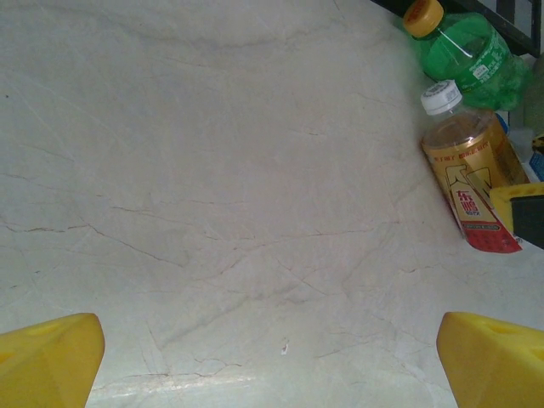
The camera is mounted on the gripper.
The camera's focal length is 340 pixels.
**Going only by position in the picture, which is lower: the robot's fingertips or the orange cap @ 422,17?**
The robot's fingertips.

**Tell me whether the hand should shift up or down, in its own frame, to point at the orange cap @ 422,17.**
Up.

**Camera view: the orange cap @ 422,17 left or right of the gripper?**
Right.

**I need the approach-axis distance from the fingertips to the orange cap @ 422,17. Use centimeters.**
25 cm.

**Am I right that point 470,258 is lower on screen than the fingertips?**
No.

